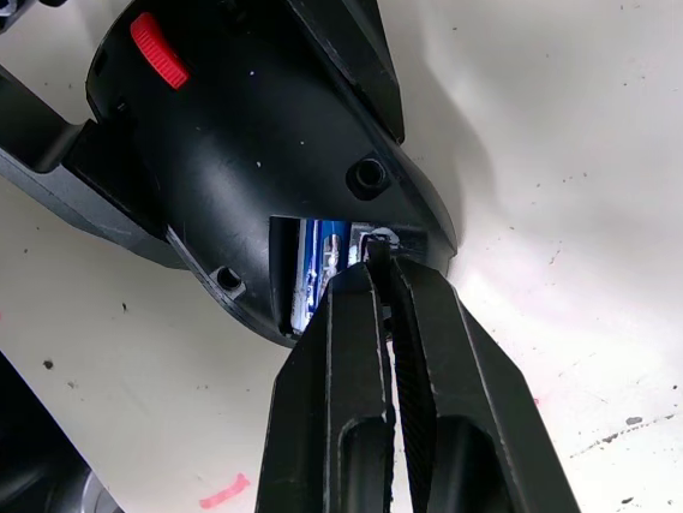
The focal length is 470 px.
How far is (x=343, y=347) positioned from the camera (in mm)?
68

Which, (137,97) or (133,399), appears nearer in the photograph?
(137,97)

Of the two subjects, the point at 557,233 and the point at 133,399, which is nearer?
the point at 557,233

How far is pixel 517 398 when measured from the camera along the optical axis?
0.063 metres

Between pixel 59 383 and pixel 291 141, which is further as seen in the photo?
pixel 59 383

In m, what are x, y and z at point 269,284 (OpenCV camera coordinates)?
(-0.017, 0.006, 0.108)

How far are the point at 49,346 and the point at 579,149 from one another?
16.9 cm

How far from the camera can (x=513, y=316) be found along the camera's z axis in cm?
13.1

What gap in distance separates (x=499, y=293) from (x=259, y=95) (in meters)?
0.081

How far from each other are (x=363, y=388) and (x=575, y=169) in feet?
0.297

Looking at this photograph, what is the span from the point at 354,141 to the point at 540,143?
0.052 m

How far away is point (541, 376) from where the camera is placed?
0.440 feet

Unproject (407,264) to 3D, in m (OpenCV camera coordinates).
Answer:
(0.013, 0.002, 0.096)

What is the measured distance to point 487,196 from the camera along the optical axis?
12.4 cm

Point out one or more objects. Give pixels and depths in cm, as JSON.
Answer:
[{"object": "receiver", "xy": [377, 243], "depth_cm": 10.5}]

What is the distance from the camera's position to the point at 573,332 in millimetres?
130

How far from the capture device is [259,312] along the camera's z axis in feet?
0.372

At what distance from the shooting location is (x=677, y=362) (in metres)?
0.129
